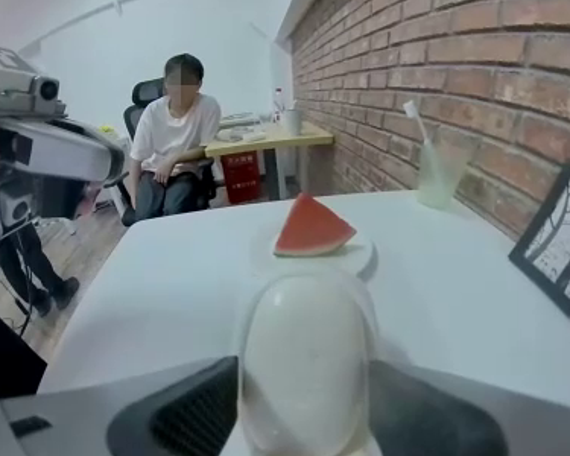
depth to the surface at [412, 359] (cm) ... 14.2
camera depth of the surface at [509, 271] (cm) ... 20.3
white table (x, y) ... [484, 297]
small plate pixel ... [362, 257]
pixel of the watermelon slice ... [316, 225]
